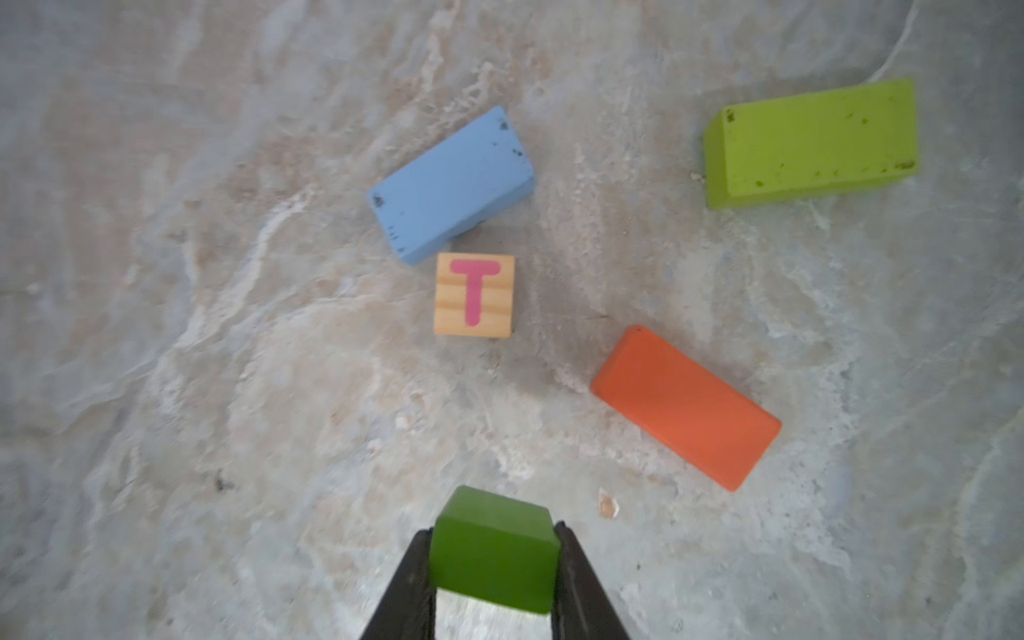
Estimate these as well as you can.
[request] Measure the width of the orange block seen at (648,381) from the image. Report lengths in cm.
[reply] 2.9 centimetres.
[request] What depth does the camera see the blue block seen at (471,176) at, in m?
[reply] 0.136 metres.
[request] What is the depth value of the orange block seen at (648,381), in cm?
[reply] 13.2 centimetres.
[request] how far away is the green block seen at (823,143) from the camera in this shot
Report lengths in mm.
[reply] 123 millimetres.
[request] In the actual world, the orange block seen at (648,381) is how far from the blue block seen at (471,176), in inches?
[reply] 3.9 inches.
